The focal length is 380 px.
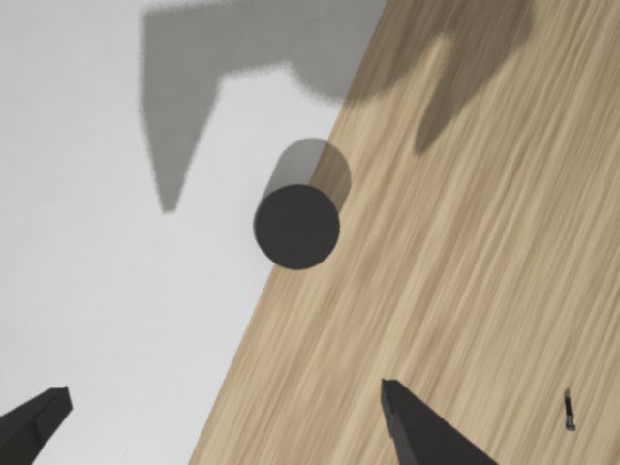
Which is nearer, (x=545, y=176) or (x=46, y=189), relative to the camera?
(x=46, y=189)

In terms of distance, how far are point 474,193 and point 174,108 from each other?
0.147m

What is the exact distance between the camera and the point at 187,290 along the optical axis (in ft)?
0.546

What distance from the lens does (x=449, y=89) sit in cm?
18.6

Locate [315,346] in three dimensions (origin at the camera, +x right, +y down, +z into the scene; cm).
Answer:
(0.3, 5.4, 18.0)

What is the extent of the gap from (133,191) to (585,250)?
0.232 meters

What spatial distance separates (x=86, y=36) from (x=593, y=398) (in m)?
0.310

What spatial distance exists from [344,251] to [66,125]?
128mm

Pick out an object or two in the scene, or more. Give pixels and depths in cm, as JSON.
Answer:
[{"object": "cap", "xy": [296, 227], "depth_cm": 15.8}, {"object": "bolt", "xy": [569, 415], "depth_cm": 20.9}]

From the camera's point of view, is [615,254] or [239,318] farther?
[615,254]

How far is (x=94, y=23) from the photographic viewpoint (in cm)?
15.3

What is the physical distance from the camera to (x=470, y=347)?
0.647ft

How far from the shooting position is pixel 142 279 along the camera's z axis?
6.40 inches

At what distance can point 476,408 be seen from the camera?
0.200 m

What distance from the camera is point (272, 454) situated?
178 mm

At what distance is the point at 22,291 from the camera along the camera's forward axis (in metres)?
0.153

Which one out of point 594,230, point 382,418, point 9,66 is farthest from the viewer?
point 594,230

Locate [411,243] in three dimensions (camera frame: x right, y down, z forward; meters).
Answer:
(0.050, 0.005, 0.187)
